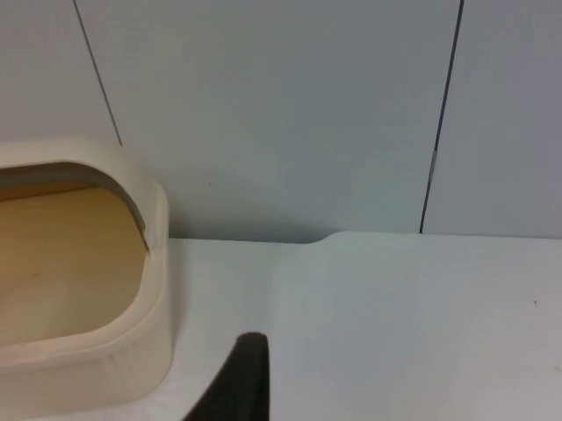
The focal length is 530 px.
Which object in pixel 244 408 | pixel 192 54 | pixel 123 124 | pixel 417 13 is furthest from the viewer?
pixel 123 124

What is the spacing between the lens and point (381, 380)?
1.950 ft

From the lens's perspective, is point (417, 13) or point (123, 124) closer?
point (417, 13)

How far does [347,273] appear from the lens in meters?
0.71

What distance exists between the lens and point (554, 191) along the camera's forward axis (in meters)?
0.68

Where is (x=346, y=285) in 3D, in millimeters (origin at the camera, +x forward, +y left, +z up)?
(696, -86, -78)

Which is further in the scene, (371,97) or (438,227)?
(438,227)

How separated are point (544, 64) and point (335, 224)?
331 millimetres

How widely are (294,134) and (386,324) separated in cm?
25.8

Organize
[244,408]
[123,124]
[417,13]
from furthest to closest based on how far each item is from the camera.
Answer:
[123,124] > [417,13] > [244,408]

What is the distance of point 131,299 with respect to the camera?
2.260 ft

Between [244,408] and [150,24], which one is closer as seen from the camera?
[244,408]

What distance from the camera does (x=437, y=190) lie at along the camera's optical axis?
2.302ft

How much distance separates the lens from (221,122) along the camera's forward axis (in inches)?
26.12

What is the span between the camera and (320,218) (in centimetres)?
76.3

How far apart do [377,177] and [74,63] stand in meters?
0.39

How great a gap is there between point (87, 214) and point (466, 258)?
0.50 metres

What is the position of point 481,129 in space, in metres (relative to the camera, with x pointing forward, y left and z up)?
(0.628, -0.235, 0.113)

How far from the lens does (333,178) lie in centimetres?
70.8

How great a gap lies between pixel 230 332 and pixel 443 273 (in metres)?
0.29

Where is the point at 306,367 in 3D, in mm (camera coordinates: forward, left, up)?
(611, -30, -162)

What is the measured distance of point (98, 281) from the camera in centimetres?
71.8

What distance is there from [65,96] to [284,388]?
1.436 ft
